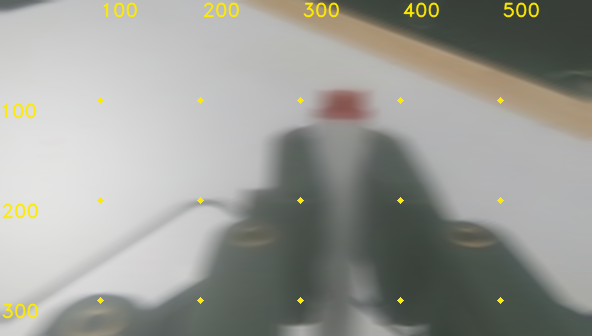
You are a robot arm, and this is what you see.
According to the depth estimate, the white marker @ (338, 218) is 9 cm from the camera.
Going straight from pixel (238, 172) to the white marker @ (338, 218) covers 15 cm.
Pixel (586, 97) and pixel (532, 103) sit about 128 cm from each other.
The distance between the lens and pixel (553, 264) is 21 cm.
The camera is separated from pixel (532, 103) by 35 cm.
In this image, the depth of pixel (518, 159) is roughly 27 cm.
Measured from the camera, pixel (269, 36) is 37 cm away.
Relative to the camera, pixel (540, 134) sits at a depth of 29 cm.
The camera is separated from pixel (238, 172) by 24 cm.
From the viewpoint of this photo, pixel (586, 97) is 140 cm away.
